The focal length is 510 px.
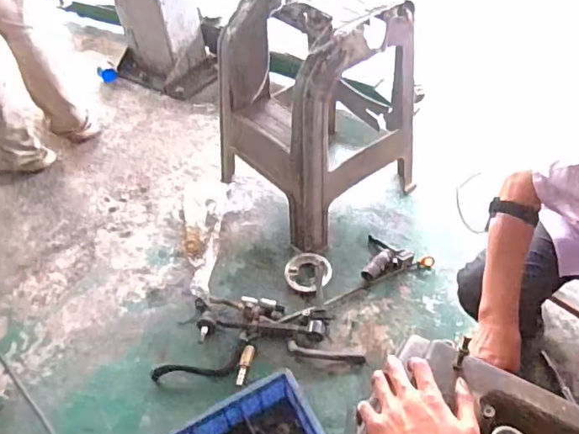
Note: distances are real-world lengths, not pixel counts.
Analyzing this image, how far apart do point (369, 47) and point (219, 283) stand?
27.40 inches

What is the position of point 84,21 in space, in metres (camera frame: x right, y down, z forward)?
(-0.943, -0.913, 2.406)

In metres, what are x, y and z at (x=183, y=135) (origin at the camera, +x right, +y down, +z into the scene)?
(-0.358, -0.284, 1.784)

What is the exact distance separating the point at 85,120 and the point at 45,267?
586 millimetres

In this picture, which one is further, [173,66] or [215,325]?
[173,66]

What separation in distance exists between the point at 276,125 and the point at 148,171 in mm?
556

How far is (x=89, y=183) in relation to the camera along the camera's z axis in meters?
1.634

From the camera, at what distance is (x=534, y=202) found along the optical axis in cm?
77.1

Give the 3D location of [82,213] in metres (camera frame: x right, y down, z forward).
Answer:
(-0.580, -0.017, 1.522)

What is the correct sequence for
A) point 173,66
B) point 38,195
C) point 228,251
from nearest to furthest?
point 228,251 < point 38,195 < point 173,66

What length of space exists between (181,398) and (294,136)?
0.629 meters

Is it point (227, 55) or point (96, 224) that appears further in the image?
point (96, 224)

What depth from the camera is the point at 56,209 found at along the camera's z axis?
1527mm

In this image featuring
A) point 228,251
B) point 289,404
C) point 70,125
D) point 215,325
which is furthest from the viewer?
point 70,125

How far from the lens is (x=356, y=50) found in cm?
110.7

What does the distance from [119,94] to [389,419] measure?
6.031 ft

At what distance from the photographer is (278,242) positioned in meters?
1.430

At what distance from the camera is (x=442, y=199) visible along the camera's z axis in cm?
158.2

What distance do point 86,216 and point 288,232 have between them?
22.58 inches

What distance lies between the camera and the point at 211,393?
1.159 m

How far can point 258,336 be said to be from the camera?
123.1 centimetres

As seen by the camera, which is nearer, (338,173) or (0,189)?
(338,173)

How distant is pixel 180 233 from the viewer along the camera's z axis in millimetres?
1472
